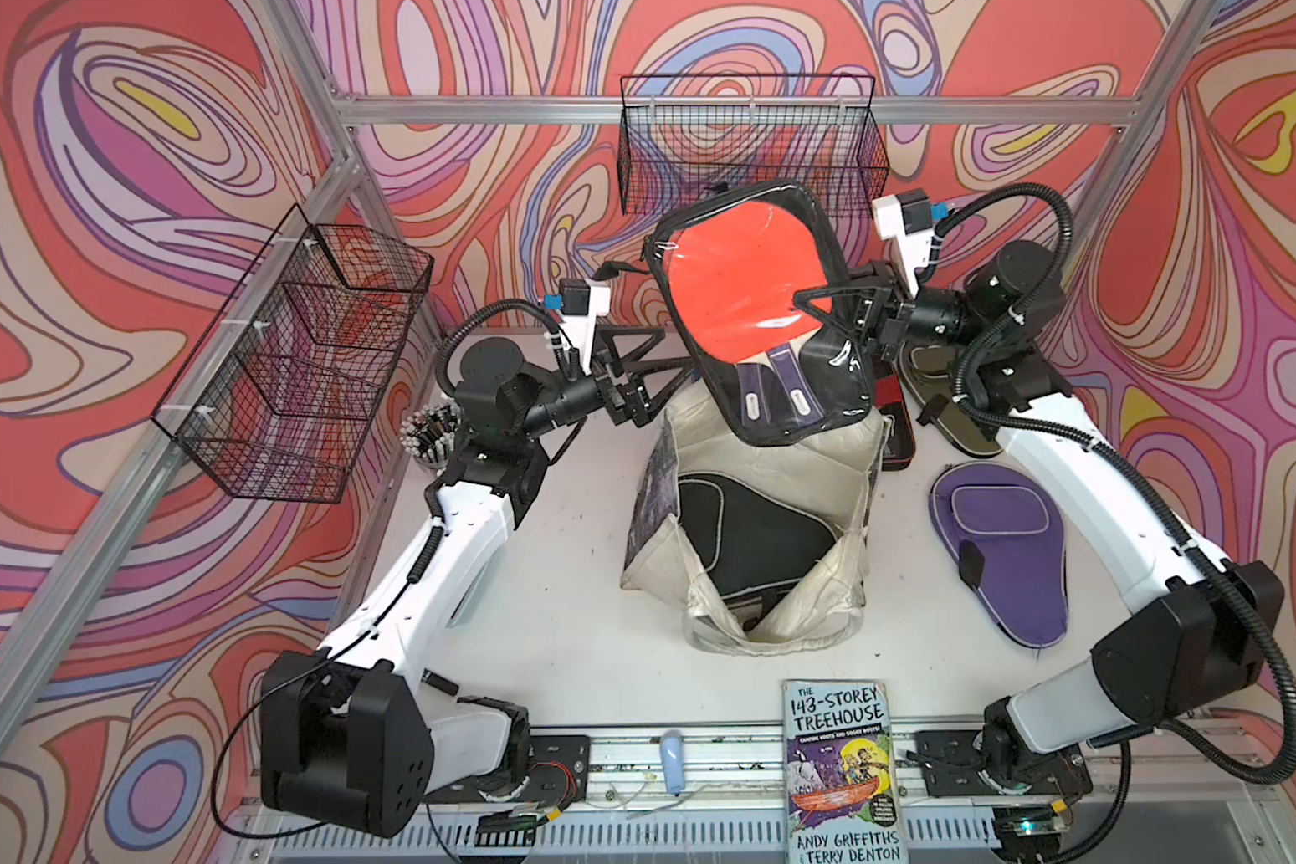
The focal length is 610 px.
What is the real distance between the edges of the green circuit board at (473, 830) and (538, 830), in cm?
7.4
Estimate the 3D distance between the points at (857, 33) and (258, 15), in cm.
78.3
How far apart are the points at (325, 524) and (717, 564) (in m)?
0.575
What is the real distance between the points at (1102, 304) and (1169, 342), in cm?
17.2
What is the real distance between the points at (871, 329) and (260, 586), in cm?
80.0
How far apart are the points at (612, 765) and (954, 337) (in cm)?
64.9
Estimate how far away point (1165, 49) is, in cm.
84.8
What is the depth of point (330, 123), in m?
0.891
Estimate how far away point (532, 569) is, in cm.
89.8
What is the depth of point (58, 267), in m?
0.526
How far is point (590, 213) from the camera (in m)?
1.063
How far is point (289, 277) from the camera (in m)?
0.768
